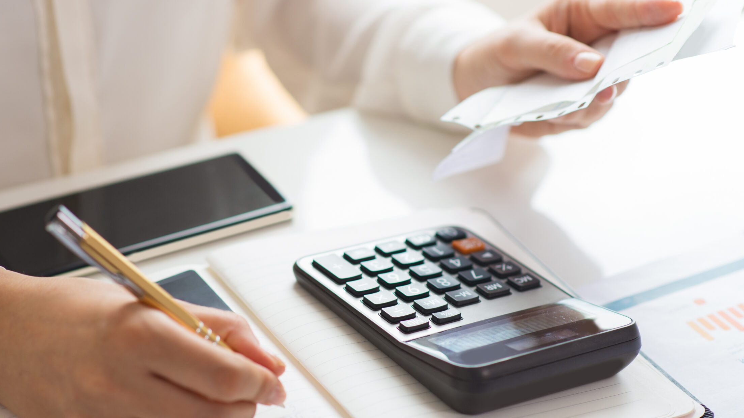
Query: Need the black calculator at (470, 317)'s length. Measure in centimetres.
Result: 14.9 centimetres
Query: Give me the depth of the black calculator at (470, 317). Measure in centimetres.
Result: 43.8 centimetres
